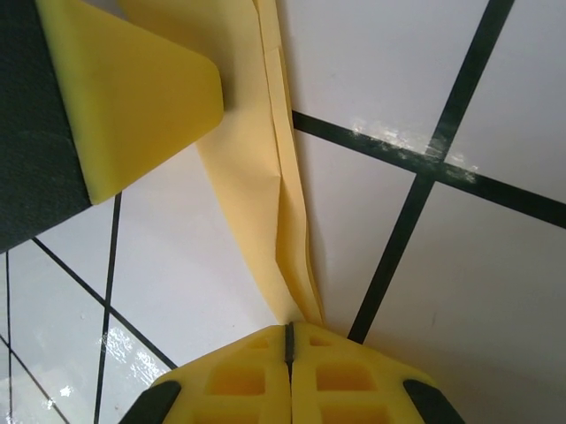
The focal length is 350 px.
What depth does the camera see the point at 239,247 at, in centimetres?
Estimated at 10.1 centimetres.
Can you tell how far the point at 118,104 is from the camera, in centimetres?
Looks like 6.2 centimetres.
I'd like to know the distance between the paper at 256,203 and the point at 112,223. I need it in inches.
It's about 3.0 inches.
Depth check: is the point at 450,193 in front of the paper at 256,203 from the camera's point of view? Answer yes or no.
Yes
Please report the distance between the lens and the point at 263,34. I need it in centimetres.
8.3 centimetres, roughly.
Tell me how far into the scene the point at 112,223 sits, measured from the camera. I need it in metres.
I'd estimate 0.137 metres.
